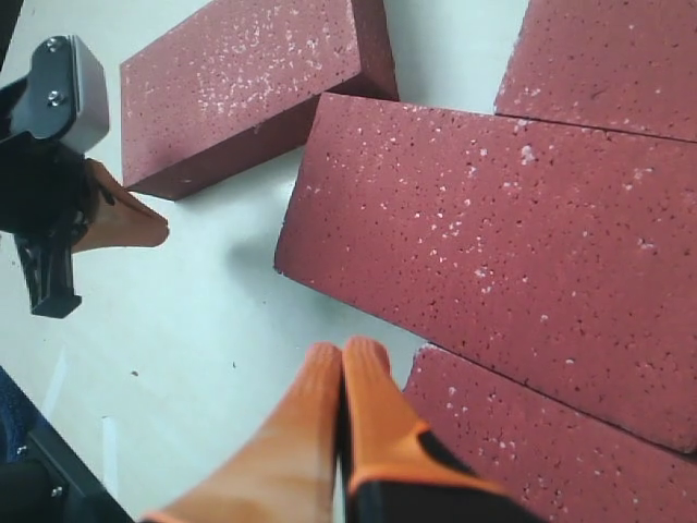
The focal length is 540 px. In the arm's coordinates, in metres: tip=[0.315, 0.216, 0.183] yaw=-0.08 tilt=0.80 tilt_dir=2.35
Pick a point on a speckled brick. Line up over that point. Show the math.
Speckled brick: pixel (528, 245)
Spot straight below the gripper: (544, 350)
Error right in the image ≈ -0.006 m
Error up in the image ≈ 0.047 m
Image right, in the arm's axes = (cos(yaw), sin(yaw)) = (cos(-0.08), sin(-0.08)) = (0.997, -0.080)
Image up, in the arm's axes = (-sin(yaw), cos(yaw)) = (0.080, 0.997)
Move = error right × image right + error up × image up = -0.006 × (0.997, -0.080) + 0.047 × (0.080, 0.997) = (-0.002, 0.047) m
Goal = tip + move = (0.315, 0.216) + (-0.002, 0.047) = (0.313, 0.263) m
Distance to move = √((-0.002)² + 0.047²) = 0.047 m
Already lined up (within 0.02 m)? 0.047 ≥ 0.02, so no
